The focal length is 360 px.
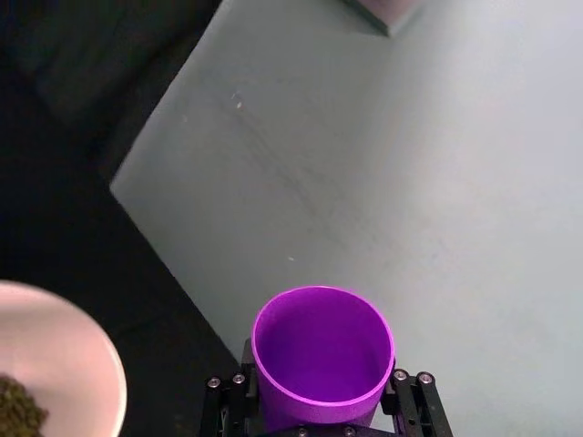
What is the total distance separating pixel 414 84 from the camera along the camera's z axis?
2.152 ft

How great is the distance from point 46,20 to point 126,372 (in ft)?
2.195

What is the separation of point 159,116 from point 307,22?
399 millimetres

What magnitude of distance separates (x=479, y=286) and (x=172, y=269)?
64.6 centimetres

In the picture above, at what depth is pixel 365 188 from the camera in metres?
0.686

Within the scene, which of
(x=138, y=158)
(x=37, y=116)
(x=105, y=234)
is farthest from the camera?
(x=138, y=158)

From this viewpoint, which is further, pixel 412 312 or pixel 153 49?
pixel 153 49

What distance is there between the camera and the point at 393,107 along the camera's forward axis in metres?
0.669

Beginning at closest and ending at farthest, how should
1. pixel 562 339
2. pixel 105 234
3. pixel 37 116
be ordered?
pixel 105 234, pixel 37 116, pixel 562 339

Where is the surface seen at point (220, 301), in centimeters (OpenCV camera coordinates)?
(-15.5, 18.4, 79.7)

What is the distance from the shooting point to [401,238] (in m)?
0.664

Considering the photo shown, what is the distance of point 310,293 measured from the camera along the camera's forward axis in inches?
6.17

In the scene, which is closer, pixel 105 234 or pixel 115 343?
pixel 115 343

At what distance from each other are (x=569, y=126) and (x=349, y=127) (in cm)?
35.9

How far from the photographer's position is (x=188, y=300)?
0.461 metres

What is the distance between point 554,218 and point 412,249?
9.02 inches

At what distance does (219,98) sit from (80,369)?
664mm

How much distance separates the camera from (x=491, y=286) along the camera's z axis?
24.11 inches

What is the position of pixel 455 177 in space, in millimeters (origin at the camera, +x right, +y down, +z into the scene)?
(292, -74, 633)

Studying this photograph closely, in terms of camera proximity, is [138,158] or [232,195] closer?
[232,195]

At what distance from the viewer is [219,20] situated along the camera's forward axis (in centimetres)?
79.5

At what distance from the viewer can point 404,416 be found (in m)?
0.125

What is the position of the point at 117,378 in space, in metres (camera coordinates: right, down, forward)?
(-0.116, 0.106, 0.237)
